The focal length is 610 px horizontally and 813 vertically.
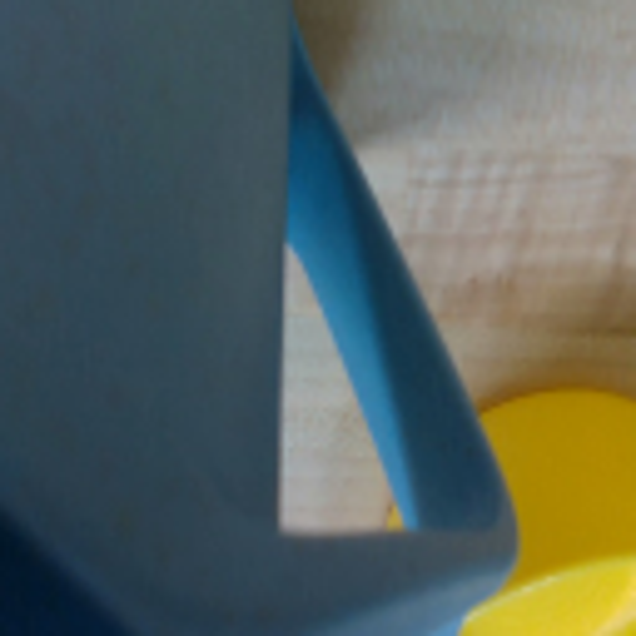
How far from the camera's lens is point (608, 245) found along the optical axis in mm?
138

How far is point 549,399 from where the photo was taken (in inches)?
5.90

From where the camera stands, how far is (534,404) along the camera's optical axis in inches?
5.90

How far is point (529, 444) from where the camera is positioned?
14.3cm

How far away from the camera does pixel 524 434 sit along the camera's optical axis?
145 millimetres

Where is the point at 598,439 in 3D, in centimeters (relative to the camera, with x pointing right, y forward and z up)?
(6.4, 14.1, -2.1)

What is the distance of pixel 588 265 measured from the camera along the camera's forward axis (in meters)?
0.140

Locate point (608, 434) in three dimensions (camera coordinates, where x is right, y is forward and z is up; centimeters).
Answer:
(6.6, 14.1, -2.0)

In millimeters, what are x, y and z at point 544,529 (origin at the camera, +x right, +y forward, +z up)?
(47, 129, -33)

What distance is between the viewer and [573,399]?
0.487 ft

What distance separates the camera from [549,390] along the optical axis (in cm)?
15.6

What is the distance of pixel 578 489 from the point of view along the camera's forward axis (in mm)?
133
